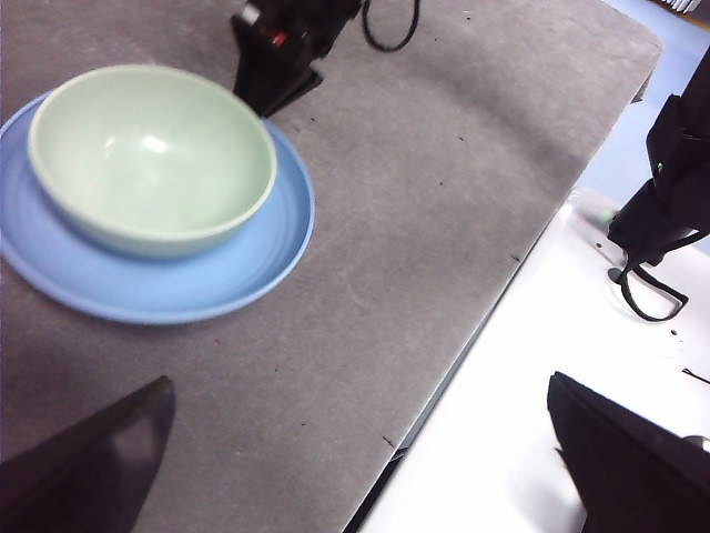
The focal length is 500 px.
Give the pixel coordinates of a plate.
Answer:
column 166, row 291
